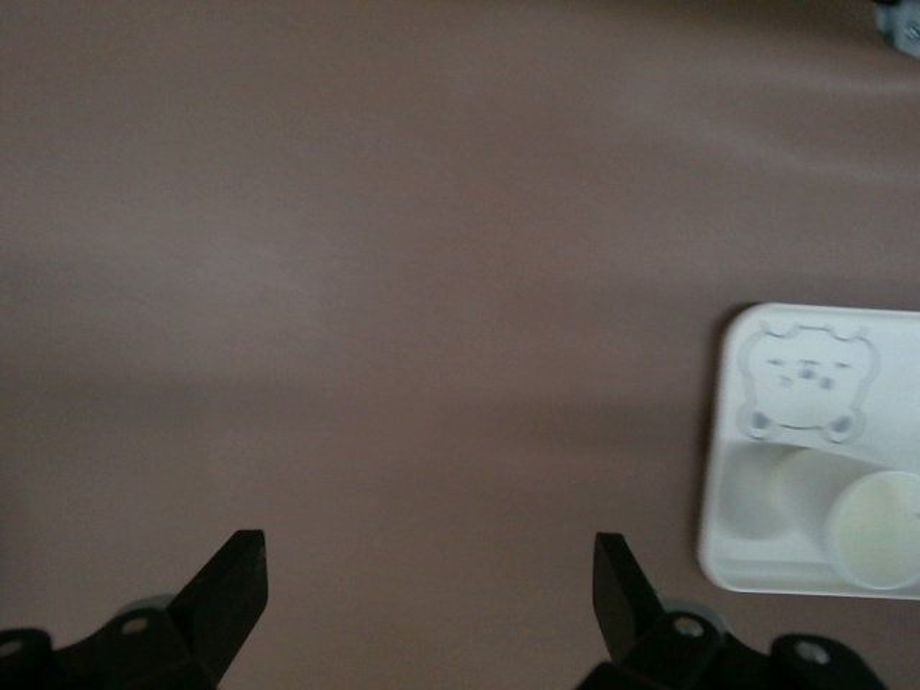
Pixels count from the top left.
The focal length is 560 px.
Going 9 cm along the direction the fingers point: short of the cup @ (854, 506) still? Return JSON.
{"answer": true}
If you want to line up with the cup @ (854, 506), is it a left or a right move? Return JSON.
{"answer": "right"}
